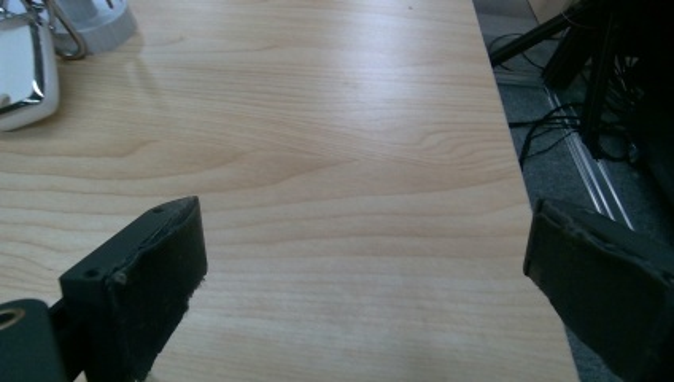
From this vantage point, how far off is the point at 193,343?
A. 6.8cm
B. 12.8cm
B. 12.8cm
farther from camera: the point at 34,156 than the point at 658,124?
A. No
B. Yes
A. No
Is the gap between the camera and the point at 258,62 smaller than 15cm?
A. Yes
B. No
B. No
